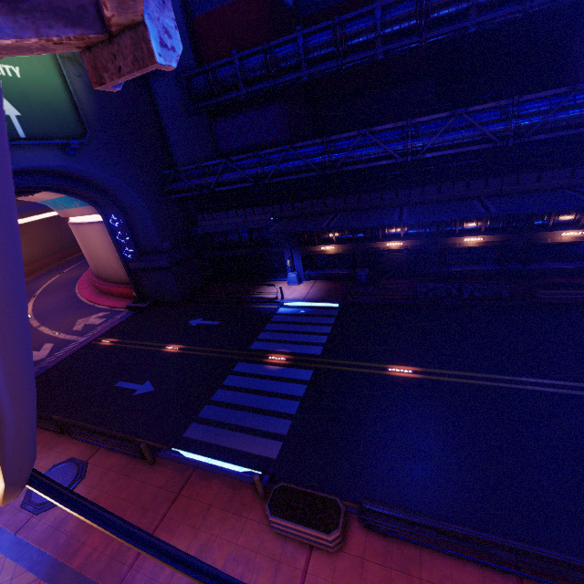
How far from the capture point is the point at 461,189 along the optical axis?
1852cm

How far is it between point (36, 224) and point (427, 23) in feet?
206

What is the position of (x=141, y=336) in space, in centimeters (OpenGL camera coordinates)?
(-1127, -332, -2192)

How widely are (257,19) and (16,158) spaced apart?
62.1 ft

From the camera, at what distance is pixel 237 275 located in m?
28.3

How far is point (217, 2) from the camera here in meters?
22.1

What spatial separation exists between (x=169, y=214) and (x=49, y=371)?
14.4 meters

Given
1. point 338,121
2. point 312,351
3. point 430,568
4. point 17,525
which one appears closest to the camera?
point 430,568

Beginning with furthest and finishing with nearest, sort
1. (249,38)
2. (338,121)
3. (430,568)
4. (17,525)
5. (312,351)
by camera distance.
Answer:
(338,121) → (249,38) → (312,351) → (17,525) → (430,568)

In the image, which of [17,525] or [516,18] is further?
[516,18]

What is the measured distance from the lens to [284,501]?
8.72m

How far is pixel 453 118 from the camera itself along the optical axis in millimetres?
15836

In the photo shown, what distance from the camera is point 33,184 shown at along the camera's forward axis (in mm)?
18344

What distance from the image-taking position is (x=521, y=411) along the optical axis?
435 inches

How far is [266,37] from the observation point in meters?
22.3

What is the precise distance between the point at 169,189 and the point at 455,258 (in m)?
23.3

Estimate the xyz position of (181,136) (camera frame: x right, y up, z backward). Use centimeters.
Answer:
(-940, 1320, -2477)

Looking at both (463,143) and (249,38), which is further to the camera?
(249,38)

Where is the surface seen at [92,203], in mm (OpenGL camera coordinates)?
(-16259, 7255, -23812)

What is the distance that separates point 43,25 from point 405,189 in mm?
21226

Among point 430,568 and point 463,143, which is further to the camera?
point 463,143

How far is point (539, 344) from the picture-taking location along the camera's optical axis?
1404cm

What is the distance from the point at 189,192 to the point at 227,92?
8.64 metres
